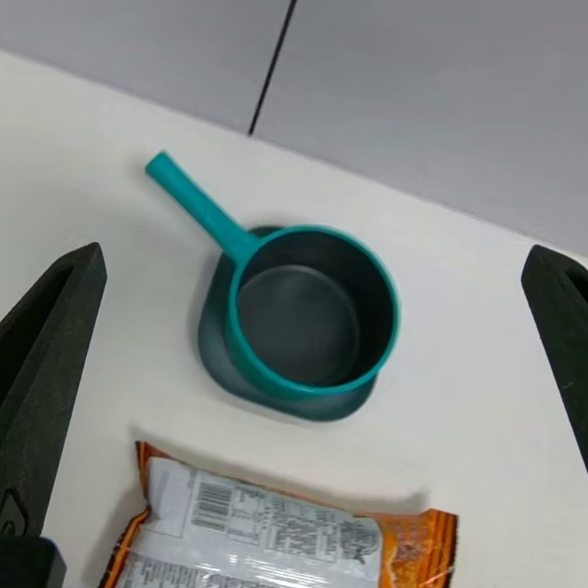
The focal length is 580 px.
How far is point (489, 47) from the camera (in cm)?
32.9
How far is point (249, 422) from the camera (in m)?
0.41
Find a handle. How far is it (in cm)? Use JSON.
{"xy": [236, 240], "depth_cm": 37.5}
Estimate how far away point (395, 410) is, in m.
0.43
